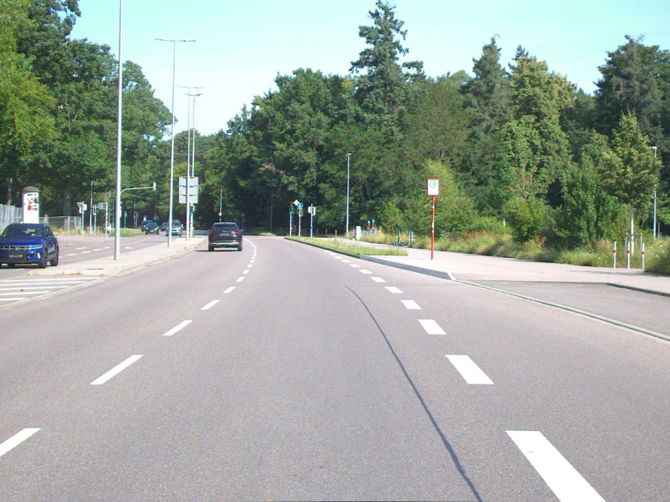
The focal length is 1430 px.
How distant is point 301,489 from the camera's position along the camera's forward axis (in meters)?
8.08

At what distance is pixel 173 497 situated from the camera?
25.9 feet

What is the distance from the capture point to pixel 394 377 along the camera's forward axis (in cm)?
1385

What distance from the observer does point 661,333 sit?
63.8 ft

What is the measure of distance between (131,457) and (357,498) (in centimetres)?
203

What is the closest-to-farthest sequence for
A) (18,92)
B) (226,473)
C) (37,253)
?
(226,473), (37,253), (18,92)

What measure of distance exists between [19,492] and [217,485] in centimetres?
110

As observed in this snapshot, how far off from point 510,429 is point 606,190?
51.7 meters

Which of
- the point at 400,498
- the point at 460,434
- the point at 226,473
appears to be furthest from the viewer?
the point at 460,434

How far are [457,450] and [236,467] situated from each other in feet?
4.98

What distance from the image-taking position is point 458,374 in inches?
552

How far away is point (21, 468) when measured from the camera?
8787 millimetres

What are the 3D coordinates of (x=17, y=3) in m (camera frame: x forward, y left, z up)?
(64.40, 14.20, 11.03)

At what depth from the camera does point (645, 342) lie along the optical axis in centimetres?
1800

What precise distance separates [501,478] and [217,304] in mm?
17048

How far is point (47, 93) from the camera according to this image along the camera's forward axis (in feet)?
249

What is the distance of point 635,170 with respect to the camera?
54.6m

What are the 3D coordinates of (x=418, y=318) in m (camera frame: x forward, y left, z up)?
(21.77, -1.26, -1.01)

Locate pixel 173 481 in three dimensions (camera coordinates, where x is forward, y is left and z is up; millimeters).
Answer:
(8351, 939, -1328)

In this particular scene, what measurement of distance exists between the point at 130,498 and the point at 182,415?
11.1 ft

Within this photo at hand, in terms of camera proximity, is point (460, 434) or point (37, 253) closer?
point (460, 434)

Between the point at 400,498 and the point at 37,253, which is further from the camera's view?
the point at 37,253

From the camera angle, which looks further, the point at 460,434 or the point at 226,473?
the point at 460,434
